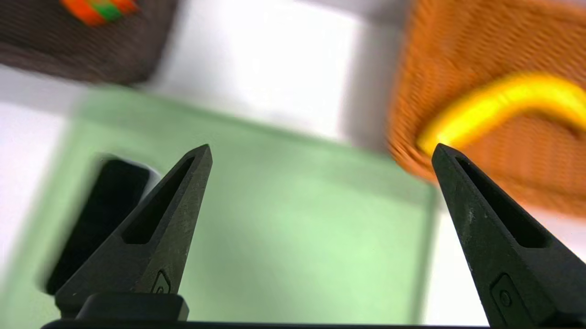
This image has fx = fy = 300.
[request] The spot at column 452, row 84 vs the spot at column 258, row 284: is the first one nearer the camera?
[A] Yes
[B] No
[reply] [B]
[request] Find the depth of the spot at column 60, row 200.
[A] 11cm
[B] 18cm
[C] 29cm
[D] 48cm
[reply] [C]
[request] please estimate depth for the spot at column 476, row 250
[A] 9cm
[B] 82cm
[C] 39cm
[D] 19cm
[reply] [A]
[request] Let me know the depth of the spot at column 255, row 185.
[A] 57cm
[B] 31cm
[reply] [B]
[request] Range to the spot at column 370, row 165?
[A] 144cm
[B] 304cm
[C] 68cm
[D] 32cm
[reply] [D]
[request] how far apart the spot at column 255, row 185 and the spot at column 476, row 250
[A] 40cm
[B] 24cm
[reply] [B]
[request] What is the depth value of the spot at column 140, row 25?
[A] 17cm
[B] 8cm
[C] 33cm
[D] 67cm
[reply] [C]
